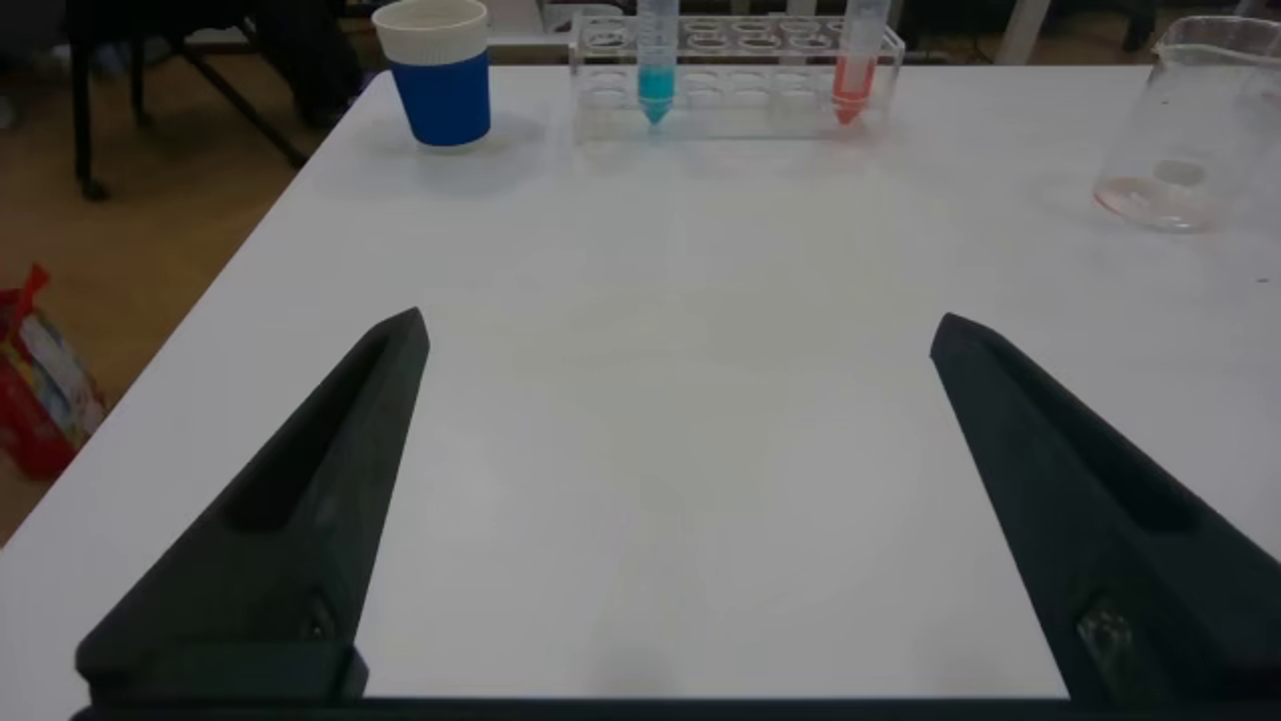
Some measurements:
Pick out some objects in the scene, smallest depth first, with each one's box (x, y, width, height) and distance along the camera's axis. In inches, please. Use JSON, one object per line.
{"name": "clear glass beaker", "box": [1093, 16, 188, 216], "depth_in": 14.2}
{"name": "blue and white paper cup", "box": [372, 0, 118, 148], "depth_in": 16.9}
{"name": "tube with blue liquid", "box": [636, 0, 43, 126], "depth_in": 17.5}
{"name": "tube with red liquid", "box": [833, 0, 58, 126], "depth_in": 17.7}
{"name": "clear plastic tube rack", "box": [570, 16, 335, 124], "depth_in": 22.4}

